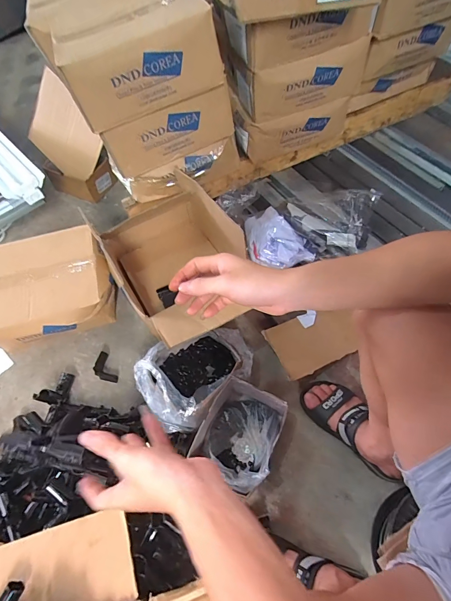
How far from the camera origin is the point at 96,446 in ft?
1.128

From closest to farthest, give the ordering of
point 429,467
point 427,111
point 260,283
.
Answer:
1. point 260,283
2. point 429,467
3. point 427,111

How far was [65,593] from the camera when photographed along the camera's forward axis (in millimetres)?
524

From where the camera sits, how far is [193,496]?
29.4 cm

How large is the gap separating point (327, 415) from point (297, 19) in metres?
0.824

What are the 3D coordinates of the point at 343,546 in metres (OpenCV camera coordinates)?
(0.227, 0.477, 0.648)

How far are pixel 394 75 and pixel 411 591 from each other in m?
1.236

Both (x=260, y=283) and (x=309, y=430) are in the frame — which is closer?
(x=260, y=283)

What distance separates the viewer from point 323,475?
720 mm

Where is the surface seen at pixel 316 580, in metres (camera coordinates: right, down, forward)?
(0.152, 0.470, 0.562)

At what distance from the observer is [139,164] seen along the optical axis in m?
0.812

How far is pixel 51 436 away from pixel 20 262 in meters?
0.618

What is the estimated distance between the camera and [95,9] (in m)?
0.759

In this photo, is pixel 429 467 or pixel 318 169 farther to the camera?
pixel 318 169

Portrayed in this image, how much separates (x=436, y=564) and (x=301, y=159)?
1056 mm

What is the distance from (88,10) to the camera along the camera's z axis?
2.501 ft

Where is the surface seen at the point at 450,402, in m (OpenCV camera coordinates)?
(0.278, 0.126, 0.414)

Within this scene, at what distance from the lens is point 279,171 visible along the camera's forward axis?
1106 millimetres

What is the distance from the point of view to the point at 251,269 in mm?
390

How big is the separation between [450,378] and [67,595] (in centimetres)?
64.6

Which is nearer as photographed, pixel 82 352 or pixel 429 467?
pixel 429 467

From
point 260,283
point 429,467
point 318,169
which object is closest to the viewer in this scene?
point 260,283

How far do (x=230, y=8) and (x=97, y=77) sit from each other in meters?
0.328
